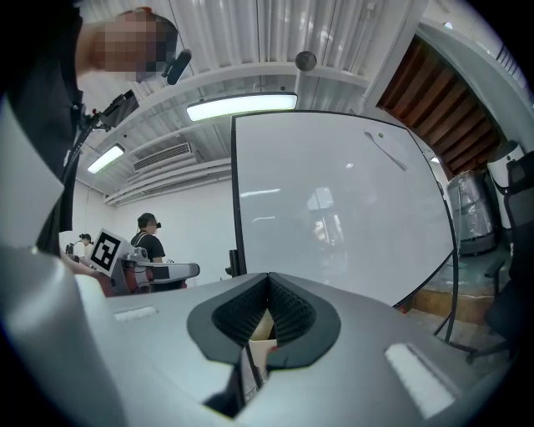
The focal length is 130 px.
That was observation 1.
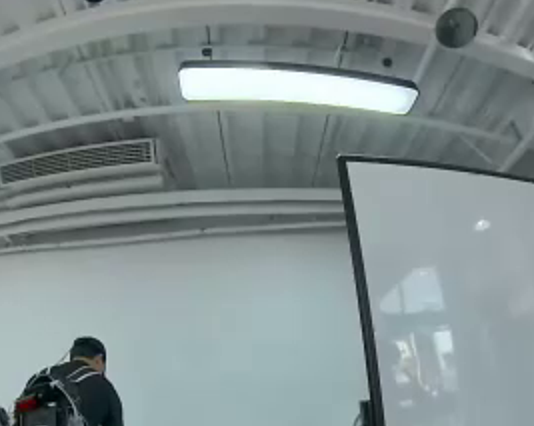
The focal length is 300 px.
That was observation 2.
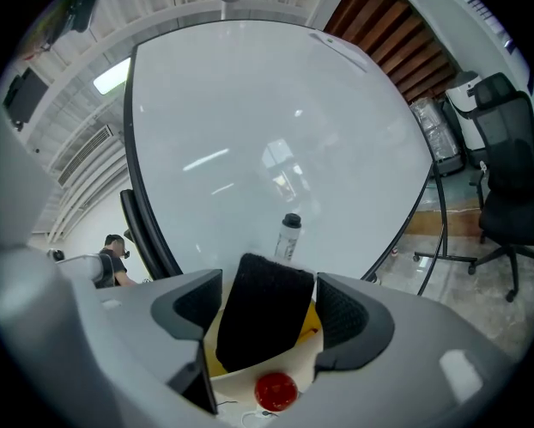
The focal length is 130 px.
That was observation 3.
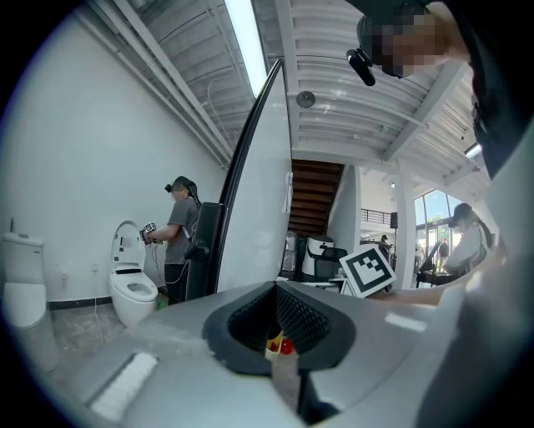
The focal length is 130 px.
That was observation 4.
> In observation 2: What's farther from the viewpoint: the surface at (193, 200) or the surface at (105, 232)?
The surface at (105, 232).
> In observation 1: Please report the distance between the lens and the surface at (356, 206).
0.370 m.
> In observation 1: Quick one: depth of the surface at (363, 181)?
0.399 m.
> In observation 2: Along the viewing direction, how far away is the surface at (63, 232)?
2.741 m.
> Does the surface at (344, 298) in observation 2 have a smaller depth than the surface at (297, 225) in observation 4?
Yes.
